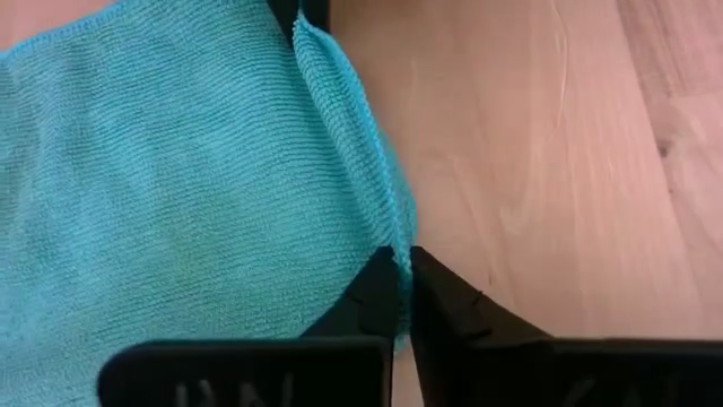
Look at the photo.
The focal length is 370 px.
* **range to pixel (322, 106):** 112 mm
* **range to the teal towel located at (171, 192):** 122 mm
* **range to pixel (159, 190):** 122 mm
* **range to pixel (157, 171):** 124 mm
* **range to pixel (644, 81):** 95 mm
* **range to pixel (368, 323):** 63 mm
